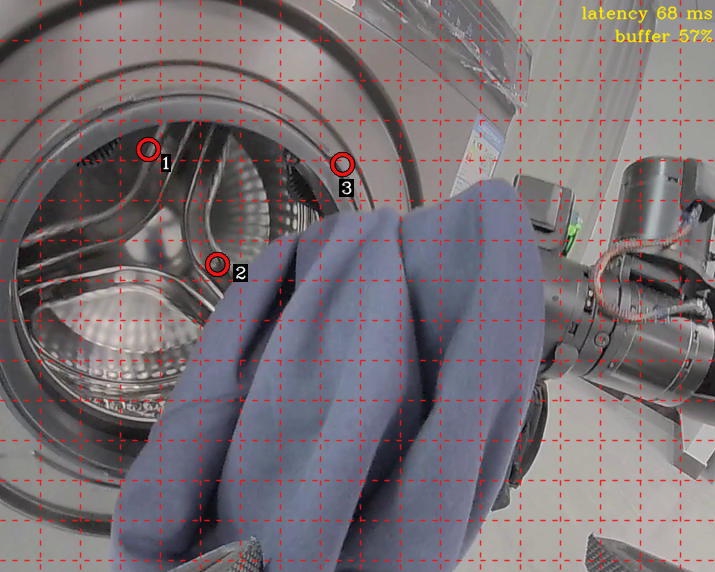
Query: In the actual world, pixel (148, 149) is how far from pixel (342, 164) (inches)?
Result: 12.4
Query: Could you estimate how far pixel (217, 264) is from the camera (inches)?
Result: 21.4
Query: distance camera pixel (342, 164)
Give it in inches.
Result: 11.7
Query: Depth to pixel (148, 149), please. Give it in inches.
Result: 17.4
